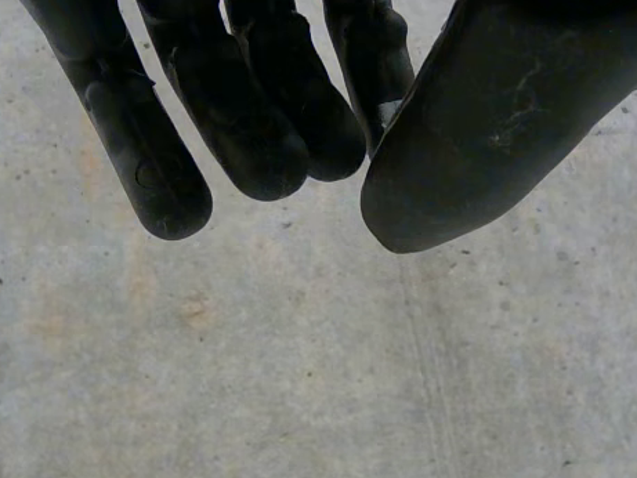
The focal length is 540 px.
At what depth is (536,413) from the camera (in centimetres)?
61.1

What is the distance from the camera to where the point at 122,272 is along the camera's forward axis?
1.928 ft

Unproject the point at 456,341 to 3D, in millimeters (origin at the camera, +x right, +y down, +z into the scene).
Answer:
(159, 118, 620)

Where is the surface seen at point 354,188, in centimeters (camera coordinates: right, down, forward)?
(4.4, -6.1, 65.6)

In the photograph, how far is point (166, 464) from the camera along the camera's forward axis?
544mm

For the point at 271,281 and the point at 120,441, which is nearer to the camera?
the point at 120,441

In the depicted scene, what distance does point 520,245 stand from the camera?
2.179ft

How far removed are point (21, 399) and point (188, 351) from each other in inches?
6.48

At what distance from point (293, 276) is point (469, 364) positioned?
0.732ft

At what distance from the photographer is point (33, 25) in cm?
65.2

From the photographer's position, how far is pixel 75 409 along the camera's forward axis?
546 millimetres

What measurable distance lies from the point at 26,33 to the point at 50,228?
24.8 cm

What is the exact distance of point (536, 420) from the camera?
60.9 cm

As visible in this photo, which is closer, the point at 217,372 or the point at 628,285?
the point at 217,372

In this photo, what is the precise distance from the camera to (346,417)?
0.581 metres

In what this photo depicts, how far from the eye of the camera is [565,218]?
68.3cm

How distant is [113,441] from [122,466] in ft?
0.083

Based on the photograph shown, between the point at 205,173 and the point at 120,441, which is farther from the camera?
the point at 205,173

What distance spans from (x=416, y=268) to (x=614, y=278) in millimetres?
259

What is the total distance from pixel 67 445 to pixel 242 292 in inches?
8.88

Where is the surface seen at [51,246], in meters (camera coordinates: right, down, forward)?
(-0.284, 0.008, 0.584)
